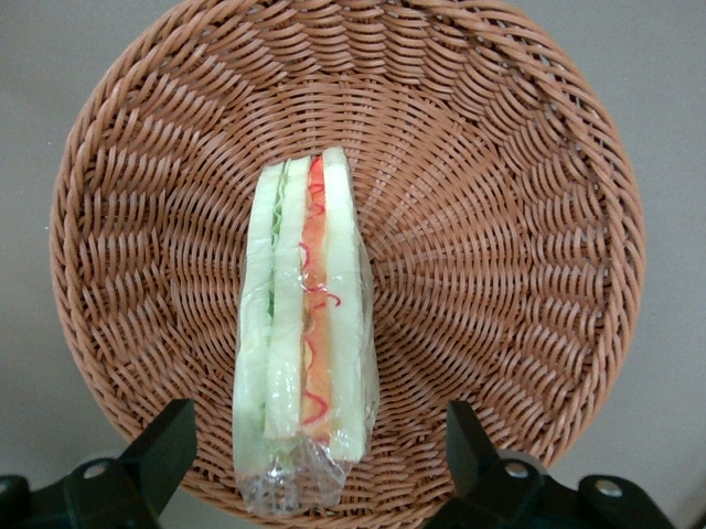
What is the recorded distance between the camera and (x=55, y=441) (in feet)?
0.994

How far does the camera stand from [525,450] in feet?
0.733

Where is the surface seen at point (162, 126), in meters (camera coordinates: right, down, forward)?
(-0.101, -0.075, 0.222)

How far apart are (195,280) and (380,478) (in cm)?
16.2

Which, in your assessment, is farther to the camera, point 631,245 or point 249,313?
point 631,245

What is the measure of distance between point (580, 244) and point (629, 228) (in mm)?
24

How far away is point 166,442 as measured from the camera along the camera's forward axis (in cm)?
12.5

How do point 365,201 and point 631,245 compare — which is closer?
point 631,245

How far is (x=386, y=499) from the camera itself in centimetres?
24.5

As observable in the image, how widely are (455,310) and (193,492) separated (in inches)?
7.15

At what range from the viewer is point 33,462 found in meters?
0.308

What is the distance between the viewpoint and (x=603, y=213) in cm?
19.8

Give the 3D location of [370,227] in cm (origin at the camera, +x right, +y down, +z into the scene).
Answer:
(0.8, -2.4, 24.3)

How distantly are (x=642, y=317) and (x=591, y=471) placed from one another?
10.9 centimetres

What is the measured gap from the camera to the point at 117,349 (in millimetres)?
239

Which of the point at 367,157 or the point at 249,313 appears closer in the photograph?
the point at 249,313

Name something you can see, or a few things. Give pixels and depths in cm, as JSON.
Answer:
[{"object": "basket", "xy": [496, 220], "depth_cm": 23.9}]

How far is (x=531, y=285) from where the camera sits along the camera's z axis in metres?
0.246
